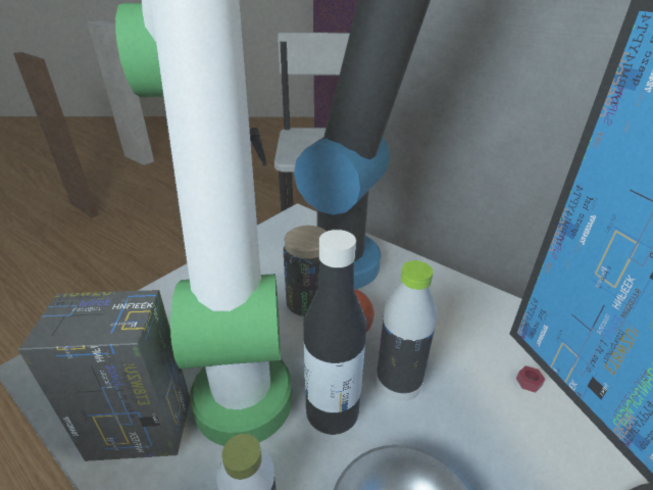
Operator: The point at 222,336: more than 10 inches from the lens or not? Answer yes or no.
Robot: yes
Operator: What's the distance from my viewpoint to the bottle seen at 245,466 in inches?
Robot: 12.5
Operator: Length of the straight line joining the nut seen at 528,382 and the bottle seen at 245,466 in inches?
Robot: 13.5
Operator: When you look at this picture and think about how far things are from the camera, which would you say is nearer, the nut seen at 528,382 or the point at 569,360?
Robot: point at 569,360
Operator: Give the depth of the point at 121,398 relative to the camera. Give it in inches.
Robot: 14.5
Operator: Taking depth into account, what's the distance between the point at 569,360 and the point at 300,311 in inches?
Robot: 12.9
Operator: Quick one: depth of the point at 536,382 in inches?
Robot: 19.2
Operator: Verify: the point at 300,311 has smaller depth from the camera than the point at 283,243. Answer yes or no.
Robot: yes
